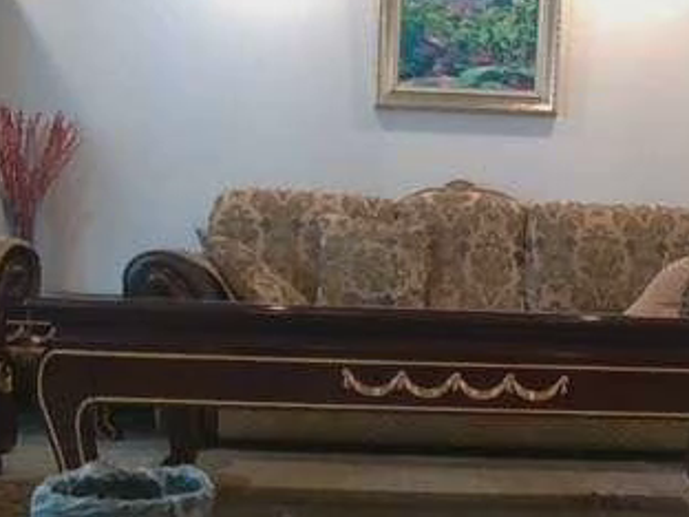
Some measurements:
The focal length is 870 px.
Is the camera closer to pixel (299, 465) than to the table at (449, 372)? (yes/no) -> No.
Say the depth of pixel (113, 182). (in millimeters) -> Around 3955 mm.
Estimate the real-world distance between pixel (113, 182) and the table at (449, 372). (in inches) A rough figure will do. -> The distance is about 102 in.
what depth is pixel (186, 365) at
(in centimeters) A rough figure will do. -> The camera is 177 cm from pixel (186, 365).
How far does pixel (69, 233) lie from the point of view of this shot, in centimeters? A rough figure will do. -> Maybe 396 cm.
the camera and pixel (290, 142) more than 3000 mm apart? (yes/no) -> Yes.
